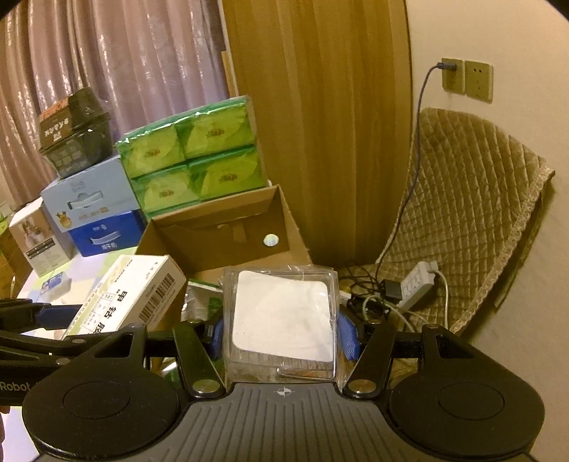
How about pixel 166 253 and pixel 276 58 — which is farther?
pixel 276 58

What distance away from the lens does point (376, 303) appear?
0.621m

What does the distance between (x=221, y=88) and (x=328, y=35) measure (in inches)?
35.28

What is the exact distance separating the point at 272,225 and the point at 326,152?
401 mm

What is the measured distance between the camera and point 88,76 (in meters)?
0.968

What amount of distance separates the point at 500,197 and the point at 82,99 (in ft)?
2.877

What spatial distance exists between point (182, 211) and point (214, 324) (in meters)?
0.325

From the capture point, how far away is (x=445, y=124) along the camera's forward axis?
502mm

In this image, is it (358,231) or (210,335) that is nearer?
(210,335)

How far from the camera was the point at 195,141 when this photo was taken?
0.440 meters

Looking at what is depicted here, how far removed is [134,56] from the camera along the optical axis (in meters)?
1.029

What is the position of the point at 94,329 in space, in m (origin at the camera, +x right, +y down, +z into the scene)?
(-0.125, 0.056, 0.137)

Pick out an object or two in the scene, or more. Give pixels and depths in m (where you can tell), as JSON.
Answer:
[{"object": "clear packet", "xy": [280, 316]}, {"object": "wooden panel", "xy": [320, 124], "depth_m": 0.676}, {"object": "quilted chair", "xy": [473, 199], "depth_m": 0.467}]

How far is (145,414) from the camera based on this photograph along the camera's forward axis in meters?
0.043

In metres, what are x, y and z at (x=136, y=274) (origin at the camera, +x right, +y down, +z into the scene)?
(-0.104, 0.020, 0.167)

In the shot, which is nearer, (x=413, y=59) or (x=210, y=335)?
(x=210, y=335)

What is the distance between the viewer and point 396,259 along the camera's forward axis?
0.823 metres

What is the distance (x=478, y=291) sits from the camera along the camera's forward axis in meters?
0.461
